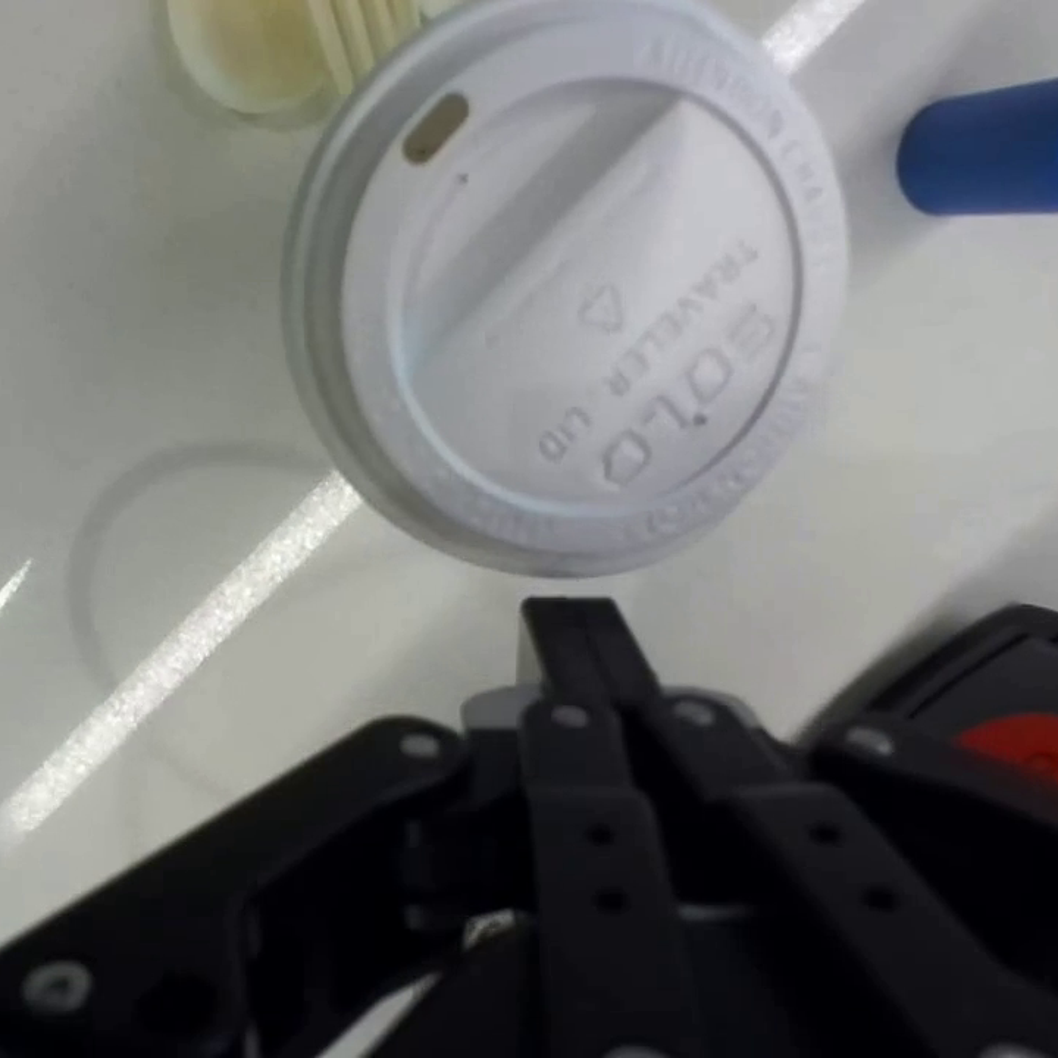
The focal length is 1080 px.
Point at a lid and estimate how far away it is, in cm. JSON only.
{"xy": [567, 254], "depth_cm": 14.9}
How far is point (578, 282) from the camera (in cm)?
15.0
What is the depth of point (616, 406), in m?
0.156
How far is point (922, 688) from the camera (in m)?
0.304
